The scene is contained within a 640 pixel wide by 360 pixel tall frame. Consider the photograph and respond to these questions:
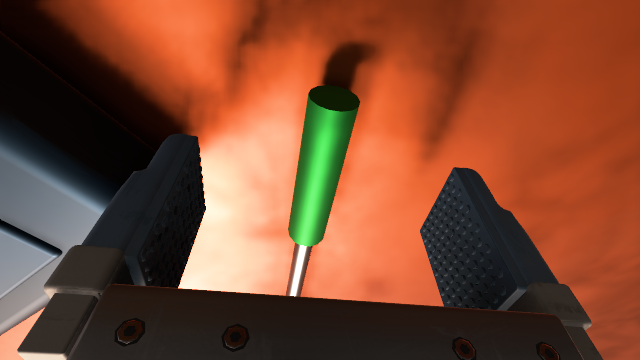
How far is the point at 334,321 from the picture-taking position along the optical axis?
0.063 meters

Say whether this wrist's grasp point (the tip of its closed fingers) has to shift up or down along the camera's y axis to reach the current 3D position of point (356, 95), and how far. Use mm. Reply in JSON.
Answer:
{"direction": "up", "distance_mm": 37}

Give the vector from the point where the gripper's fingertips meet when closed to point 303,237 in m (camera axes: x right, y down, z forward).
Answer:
(-0.010, 0.025, 0.032)

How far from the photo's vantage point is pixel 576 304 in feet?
0.267

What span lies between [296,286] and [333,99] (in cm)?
12.9

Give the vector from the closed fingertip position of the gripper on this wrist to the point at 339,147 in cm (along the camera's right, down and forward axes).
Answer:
(0.6, -1.6, -0.3)

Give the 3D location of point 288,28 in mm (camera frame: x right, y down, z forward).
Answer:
(-11, -55, 118)

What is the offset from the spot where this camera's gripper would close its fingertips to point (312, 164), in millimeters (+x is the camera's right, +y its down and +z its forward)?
(-4, -10, 2)

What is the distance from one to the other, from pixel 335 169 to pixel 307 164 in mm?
12

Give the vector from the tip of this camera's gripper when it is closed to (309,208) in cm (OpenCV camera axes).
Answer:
(-0.6, 0.9, 1.8)

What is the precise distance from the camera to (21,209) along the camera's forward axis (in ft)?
0.374

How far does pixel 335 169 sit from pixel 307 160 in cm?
1.2

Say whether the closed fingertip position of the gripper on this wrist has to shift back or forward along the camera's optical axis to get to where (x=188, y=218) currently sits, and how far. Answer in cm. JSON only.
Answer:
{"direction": "back", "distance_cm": 2.0}

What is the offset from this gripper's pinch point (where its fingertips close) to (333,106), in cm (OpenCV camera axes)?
(0.4, -3.0, -1.4)

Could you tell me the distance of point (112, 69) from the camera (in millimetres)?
128

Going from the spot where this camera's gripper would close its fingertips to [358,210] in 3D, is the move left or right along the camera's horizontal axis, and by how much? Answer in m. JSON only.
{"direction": "right", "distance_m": 0.020}

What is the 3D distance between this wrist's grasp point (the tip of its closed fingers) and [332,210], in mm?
50

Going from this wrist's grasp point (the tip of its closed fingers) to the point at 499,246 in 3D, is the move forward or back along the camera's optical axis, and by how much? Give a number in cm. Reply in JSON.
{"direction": "back", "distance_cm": 3.6}

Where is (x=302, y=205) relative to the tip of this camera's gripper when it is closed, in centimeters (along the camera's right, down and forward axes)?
(-0.9, 0.8, 1.9)

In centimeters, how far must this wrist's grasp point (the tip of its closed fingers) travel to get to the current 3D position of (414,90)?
5.5
